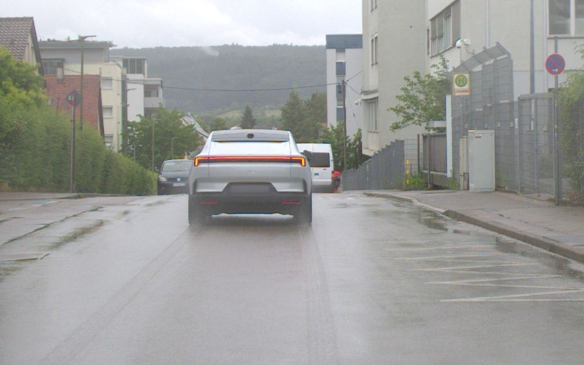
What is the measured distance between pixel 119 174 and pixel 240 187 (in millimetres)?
54248

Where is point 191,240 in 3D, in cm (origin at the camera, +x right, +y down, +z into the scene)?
(-136, 78, 2341)

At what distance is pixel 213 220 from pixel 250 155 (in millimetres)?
1151

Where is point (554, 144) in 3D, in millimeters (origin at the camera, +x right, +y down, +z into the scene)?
(5510, -783, 36140)

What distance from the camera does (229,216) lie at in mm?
26865

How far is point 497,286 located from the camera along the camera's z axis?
16.3 m

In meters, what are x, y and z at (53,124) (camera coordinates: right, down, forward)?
(-7.49, -1.83, 54.52)

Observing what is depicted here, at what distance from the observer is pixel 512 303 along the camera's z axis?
14.7 metres

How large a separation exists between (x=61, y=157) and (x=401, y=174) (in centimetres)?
2595

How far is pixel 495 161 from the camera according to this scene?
41949mm

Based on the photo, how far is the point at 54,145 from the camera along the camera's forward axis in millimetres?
54092

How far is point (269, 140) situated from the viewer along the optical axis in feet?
88.9

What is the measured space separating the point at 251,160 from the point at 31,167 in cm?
2460

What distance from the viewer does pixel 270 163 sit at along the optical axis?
86.3ft

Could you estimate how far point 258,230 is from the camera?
26.3 m

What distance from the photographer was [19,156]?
49.1m
